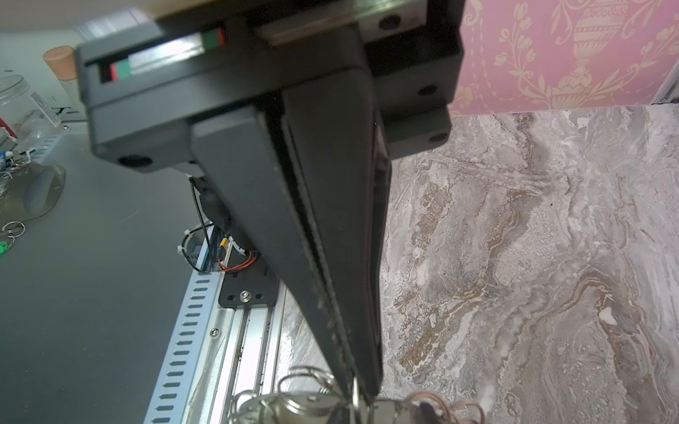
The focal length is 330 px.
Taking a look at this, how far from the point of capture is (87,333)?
16.93 inches

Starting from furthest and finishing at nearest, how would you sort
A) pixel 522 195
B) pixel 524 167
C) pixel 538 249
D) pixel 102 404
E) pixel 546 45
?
pixel 546 45 > pixel 524 167 > pixel 522 195 > pixel 538 249 > pixel 102 404

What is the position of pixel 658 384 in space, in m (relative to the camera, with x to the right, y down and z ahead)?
(0.332, 0.168, 0.293)

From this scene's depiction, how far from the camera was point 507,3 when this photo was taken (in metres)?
0.529

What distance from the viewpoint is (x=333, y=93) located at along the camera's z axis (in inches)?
3.08

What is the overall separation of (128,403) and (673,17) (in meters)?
0.955

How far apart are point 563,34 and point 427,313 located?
529 millimetres

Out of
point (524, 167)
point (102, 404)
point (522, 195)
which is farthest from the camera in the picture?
point (524, 167)

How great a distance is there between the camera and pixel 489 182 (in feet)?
1.613

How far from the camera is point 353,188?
8.1 centimetres

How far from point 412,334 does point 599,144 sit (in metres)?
0.452

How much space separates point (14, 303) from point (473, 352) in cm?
57.6

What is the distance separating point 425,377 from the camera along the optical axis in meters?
0.335

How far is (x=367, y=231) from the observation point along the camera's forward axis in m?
0.083

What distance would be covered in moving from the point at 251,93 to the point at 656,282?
50.8 cm

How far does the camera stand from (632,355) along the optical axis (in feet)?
1.026

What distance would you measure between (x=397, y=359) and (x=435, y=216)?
0.658 feet

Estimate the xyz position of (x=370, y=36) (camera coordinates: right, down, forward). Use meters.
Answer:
(0.009, -0.044, 0.090)

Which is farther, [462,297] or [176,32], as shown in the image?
[462,297]

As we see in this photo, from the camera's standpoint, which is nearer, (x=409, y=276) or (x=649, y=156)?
(x=409, y=276)

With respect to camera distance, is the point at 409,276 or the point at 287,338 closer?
the point at 287,338

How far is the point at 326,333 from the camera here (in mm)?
87

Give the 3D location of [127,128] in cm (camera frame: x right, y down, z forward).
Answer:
(-4.9, -1.8, 8.6)
